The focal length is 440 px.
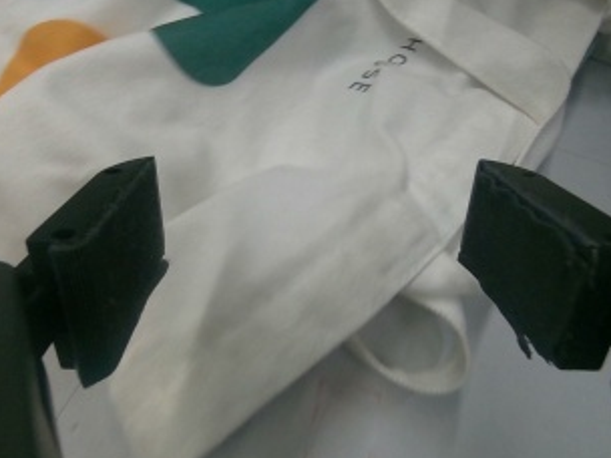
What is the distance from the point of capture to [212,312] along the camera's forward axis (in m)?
0.127

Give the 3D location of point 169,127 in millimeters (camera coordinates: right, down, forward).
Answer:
(-56, -42, 176)

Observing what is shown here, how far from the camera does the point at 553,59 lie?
19.4cm

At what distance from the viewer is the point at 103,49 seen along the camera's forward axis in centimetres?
16.6

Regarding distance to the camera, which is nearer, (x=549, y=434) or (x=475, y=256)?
(x=475, y=256)

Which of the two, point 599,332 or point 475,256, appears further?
point 475,256

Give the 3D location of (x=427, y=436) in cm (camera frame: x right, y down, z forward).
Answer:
(4.4, 7.6, 16.1)

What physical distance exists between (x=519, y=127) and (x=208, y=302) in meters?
0.145

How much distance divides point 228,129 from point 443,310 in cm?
11.6

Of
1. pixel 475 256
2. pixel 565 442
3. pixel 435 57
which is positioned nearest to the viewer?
pixel 475 256

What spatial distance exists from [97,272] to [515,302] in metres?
0.081

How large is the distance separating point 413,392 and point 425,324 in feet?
0.087

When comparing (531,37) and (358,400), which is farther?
(531,37)

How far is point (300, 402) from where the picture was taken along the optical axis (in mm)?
167

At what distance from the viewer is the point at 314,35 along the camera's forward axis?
212mm

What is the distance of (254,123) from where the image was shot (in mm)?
198

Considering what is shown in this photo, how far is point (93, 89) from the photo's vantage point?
0.532 ft

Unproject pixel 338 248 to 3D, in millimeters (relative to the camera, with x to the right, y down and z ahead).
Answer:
(10, 6, 139)

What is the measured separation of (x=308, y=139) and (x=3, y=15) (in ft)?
0.501

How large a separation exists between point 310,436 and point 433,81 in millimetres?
157

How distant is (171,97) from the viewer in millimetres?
178

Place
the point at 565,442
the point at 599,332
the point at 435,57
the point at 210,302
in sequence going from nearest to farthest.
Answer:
1. the point at 599,332
2. the point at 210,302
3. the point at 565,442
4. the point at 435,57

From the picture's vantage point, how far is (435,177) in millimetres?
168
